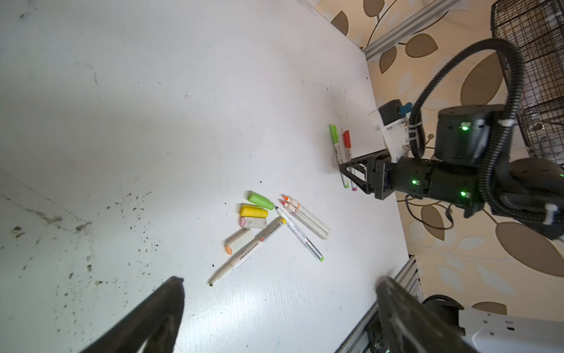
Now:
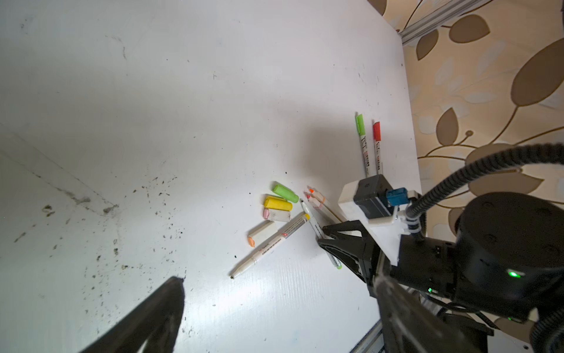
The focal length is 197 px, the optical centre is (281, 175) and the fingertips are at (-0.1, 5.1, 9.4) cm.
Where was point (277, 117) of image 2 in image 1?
[250, 130]
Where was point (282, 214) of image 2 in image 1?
[258, 221]
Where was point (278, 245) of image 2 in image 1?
[256, 250]
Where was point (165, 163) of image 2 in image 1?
[138, 179]
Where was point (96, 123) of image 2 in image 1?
[67, 144]
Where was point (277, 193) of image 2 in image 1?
[252, 201]
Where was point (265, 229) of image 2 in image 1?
[242, 236]
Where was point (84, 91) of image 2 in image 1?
[55, 115]
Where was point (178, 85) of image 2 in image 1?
[150, 106]
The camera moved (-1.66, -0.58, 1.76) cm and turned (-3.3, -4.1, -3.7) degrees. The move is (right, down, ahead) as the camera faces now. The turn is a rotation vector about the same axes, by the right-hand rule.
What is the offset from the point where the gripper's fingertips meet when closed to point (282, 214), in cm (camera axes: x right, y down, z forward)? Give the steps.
In image 1: (258, 221)
Lens distortion: small
Corrected for the turn = (258, 221) rotated by (3.3, 4.1, 3.7) degrees = (270, 208)
Disparity in x = 270 - 282 = -12 px
Pixels from centre = 270 - 281 = -11 px
Depth = (focal length * move right - pixels from centre * move ahead) / disparity = (197 * (-1.66) - (-11) * 1.76) / (-12) = (-327.02 - (-19.36)) / (-12) = -307.66 / (-12) = 25.6 cm
Right of the camera: about 0.1 cm
Down from the camera: about 4.7 cm
Offset = (right, down, depth) - fingertips = (0.1, 4.7, 25.6) - (-0.1, 5.1, 9.4) = (0.2, -0.4, 16.2) cm
Between the fingers? no
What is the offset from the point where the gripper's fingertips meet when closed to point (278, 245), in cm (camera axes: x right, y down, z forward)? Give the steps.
In image 1: (256, 250)
Lens distortion: small
Corrected for the turn = (256, 250) rotated by (3.3, 4.1, 3.7) degrees = (266, 236)
Disparity in x = 266 - 278 = -12 px
Pixels from centre = 266 - 281 = -15 px
Depth = (focal length * move right - pixels from centre * move ahead) / disparity = (197 * (-1.66) - (-15) * 1.76) / (-12) = (-327.02 - (-26.4)) / (-12) = -300.62 / (-12) = 25.1 cm
Right of the camera: about -0.4 cm
Down from the camera: about 8.3 cm
Offset = (right, down, depth) - fingertips = (-0.4, 8.3, 25.1) - (-0.1, 5.1, 9.4) = (-0.3, 3.2, 15.7) cm
Between the fingers? no
